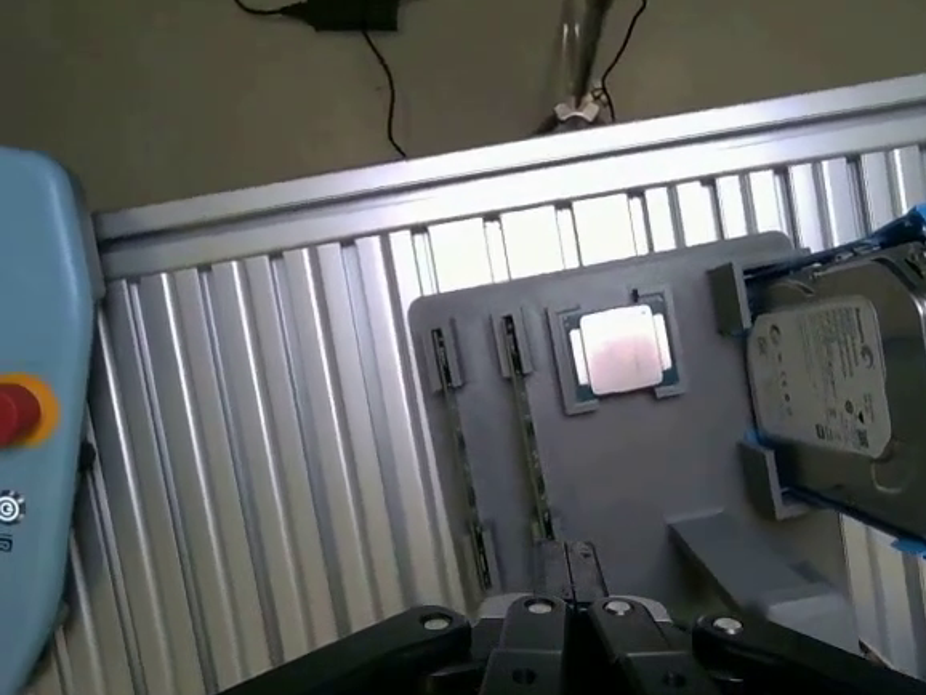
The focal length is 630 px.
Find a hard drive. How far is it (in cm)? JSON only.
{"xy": [877, 380], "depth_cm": 21.7}
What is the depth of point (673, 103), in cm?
118.0
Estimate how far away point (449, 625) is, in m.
0.10
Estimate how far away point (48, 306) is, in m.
0.30
